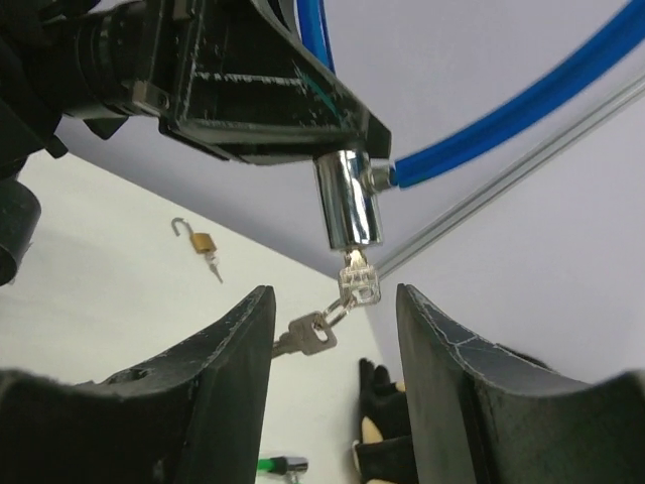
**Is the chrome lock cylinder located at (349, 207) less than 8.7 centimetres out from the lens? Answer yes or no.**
no

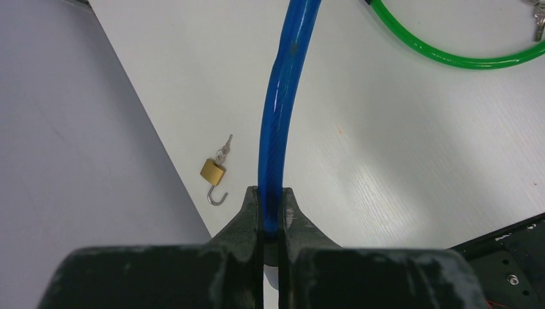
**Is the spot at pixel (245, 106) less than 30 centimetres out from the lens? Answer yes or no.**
no

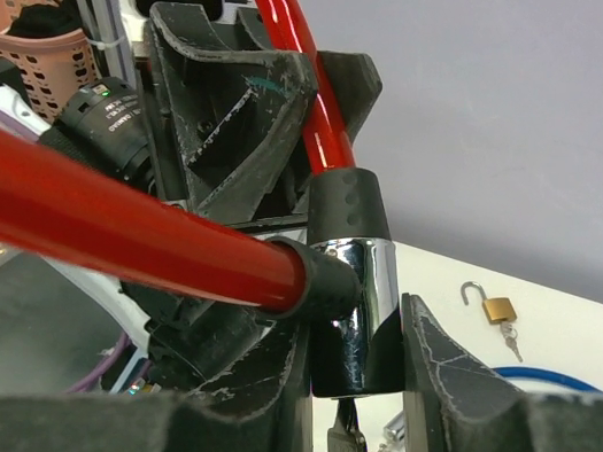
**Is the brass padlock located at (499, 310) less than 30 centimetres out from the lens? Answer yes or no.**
no

